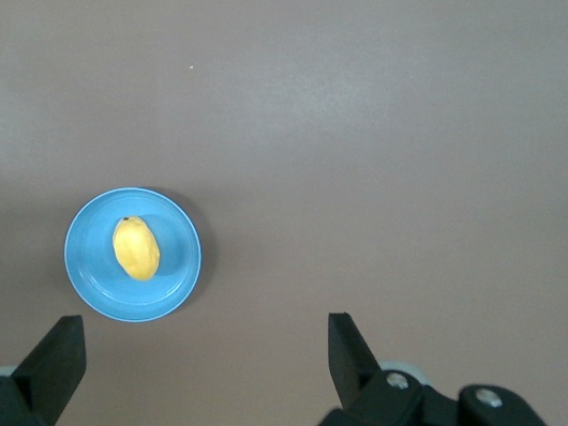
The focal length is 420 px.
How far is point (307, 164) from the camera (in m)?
0.60
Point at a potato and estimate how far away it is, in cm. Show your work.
Pixel: (136, 247)
Edge pixels: (123, 218), (148, 278)
Size in the image = √((148 - 123)² + (278 - 218)²) = 65 px
Physical size ≈ 8.8 cm
Distance = focal length · physical size / size in the image = 420 · 8.8 / 65 = 56.9 cm
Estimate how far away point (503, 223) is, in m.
0.60
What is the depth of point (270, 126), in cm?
59.5
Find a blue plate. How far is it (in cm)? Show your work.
Pixel: (92, 276)
Edge pixels: (102, 194), (163, 315)
Size in the image = √((163 - 102)² + (315 - 194)²) = 136 px
Physical size ≈ 19.6 cm
Distance = focal length · physical size / size in the image = 420 · 19.6 / 136 = 60.5 cm
